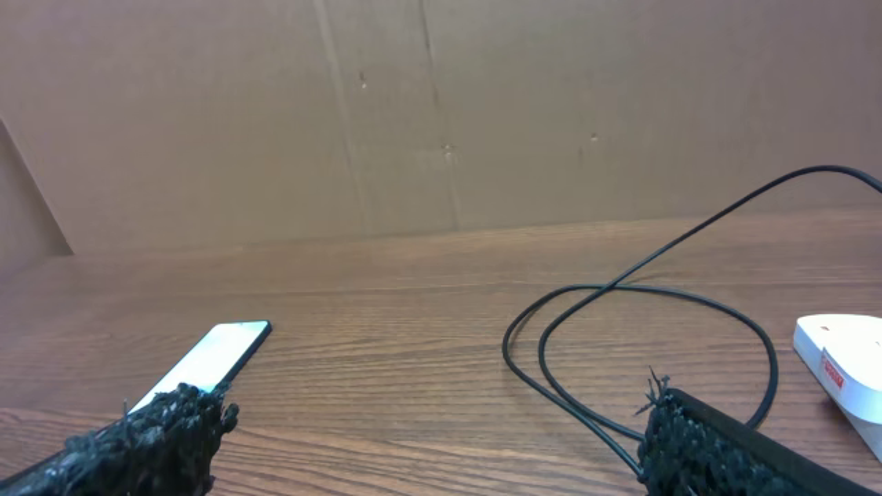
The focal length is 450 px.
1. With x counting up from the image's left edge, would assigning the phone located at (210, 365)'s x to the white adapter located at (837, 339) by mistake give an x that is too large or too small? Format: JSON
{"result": "too small"}
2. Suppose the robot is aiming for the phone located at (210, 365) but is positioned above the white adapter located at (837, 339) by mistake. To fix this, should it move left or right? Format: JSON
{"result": "left"}
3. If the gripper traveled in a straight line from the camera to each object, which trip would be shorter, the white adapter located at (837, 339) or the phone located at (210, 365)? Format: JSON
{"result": "the white adapter"}
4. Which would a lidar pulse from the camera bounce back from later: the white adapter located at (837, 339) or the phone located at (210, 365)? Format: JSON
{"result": "the phone"}
